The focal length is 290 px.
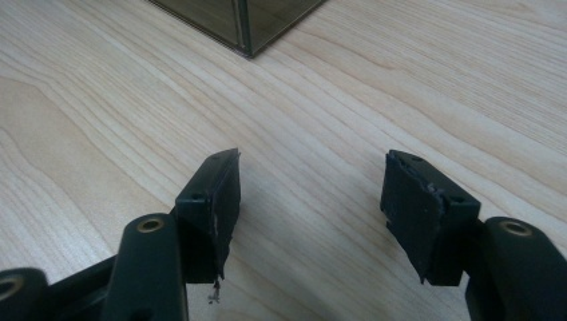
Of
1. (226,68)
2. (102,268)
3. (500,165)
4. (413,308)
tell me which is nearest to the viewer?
(102,268)

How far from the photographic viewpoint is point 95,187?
11.2 cm

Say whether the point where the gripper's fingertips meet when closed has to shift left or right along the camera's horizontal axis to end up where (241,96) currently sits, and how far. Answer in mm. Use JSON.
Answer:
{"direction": "left", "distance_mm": 28}

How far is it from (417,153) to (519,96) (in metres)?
0.063

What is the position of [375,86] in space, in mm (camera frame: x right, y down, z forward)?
(44, -35, 138)

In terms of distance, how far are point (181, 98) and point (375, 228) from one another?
0.330 feet

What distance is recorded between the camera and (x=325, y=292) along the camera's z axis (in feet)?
0.307

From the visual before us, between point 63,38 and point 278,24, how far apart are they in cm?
11.6

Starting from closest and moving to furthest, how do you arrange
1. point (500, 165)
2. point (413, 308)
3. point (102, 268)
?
point (102, 268) → point (413, 308) → point (500, 165)

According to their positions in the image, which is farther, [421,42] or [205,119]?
[421,42]

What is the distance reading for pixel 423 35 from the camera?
15.7cm

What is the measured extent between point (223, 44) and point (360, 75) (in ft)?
0.233

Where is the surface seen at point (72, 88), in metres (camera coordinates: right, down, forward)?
(-0.100, -0.034, 0.137)

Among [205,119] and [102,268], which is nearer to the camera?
[102,268]

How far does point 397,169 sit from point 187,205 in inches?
2.28

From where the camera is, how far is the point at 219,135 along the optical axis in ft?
0.406

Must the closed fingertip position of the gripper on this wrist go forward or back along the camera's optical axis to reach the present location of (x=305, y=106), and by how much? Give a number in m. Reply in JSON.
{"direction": "forward", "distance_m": 0.019}

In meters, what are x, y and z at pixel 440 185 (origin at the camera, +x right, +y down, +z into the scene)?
(0.038, 0.006, 0.070)

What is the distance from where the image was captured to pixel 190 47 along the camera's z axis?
151 mm

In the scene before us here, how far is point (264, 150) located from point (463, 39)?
0.413ft

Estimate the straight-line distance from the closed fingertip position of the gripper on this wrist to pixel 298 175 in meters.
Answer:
0.003

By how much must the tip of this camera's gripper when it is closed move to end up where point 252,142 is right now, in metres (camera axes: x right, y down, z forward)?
(-0.022, -0.014, 0.010)

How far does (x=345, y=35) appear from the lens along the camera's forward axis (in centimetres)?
15.6

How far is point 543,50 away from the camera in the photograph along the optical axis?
150 mm

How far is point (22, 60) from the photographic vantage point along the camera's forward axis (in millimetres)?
147

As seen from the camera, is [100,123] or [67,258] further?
[100,123]

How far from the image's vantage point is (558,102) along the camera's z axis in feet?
0.437
